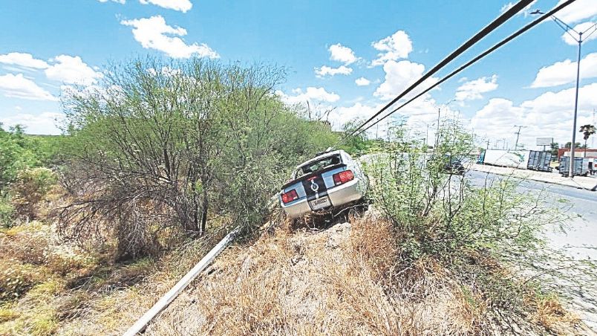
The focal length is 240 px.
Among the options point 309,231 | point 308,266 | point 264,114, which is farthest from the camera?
point 264,114

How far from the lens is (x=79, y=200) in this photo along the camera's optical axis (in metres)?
6.21

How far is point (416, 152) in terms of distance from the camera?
9.39 feet

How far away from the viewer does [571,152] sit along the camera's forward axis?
51.8ft

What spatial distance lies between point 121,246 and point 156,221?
1514mm

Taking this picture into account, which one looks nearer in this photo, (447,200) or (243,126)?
(447,200)

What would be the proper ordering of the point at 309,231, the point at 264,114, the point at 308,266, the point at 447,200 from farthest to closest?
the point at 264,114, the point at 309,231, the point at 308,266, the point at 447,200

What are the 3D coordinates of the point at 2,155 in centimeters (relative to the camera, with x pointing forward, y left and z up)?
(902, 1104, 46)

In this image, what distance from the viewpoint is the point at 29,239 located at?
21.1 ft

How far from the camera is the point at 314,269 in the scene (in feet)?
10.8

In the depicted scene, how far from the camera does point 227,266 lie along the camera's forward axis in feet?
14.2

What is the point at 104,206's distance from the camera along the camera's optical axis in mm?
5895

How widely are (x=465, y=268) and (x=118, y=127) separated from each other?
731cm

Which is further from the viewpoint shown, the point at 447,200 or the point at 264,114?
the point at 264,114

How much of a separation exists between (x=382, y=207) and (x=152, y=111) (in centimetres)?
570

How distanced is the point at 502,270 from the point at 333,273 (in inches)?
68.7

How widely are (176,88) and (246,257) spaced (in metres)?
4.40

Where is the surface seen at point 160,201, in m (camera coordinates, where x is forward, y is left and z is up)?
(6.21, 3.54, -0.85)

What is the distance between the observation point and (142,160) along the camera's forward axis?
6238 mm

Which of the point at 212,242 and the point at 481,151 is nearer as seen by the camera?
the point at 481,151

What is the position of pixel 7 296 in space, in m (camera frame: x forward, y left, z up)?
(5.24, 6.32, -2.78)

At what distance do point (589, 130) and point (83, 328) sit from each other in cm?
5624

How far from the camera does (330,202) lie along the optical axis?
4.62m
